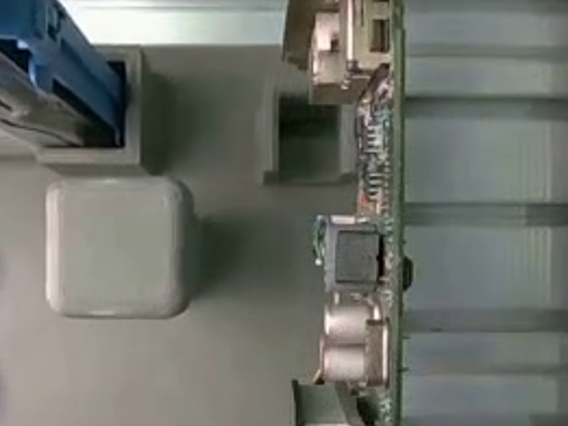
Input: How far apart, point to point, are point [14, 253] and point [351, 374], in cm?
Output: Approximately 20 centimeters.
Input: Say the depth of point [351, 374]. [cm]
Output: It's roughly 14 centimeters from the lens.
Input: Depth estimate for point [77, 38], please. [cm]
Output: It's 22 centimeters away.
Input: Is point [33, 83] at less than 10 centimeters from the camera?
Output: No.
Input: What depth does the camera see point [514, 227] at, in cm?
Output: Approximately 32 centimeters.
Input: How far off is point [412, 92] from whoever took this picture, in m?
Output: Roughly 0.32 meters from the viewpoint.
